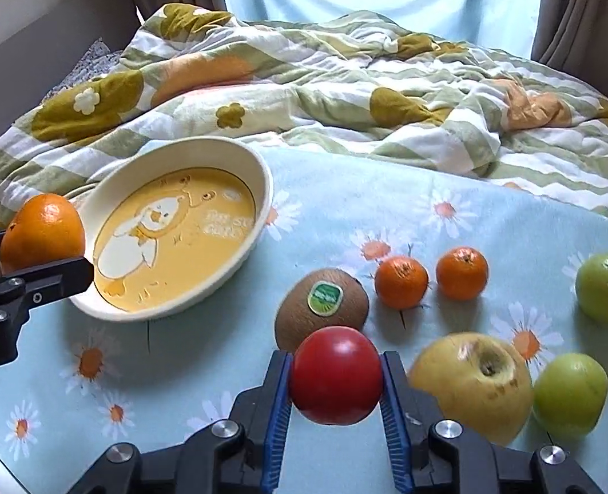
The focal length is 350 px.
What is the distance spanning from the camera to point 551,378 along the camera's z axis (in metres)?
0.152

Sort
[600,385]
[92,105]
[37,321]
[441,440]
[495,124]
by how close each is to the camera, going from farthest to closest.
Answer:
[92,105], [495,124], [37,321], [600,385], [441,440]

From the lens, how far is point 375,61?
92.2 cm

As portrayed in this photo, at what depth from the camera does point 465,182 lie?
30.4cm

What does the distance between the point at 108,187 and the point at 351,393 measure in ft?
1.060

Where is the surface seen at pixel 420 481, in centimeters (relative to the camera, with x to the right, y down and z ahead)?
(2.5, 5.2, 6.2)

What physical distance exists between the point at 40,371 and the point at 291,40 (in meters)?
0.913

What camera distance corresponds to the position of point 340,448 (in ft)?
0.590

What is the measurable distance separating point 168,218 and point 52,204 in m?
0.157

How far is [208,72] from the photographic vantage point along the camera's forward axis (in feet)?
2.602

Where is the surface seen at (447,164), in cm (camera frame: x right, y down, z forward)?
(22.7, -13.6, 52.0)

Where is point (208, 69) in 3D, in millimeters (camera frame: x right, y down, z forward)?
(-248, -452, 790)

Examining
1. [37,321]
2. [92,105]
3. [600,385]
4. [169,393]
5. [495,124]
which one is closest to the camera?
[600,385]

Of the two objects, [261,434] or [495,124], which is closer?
[261,434]

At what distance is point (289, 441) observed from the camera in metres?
0.186

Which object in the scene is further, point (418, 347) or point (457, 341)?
point (418, 347)

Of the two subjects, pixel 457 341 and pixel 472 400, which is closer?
pixel 472 400

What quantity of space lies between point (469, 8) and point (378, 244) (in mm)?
1372

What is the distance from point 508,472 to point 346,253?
8.42 inches

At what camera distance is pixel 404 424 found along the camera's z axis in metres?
0.078

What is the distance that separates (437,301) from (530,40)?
147.1cm

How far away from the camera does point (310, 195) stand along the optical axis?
31.1 cm

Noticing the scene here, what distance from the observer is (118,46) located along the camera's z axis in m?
1.212
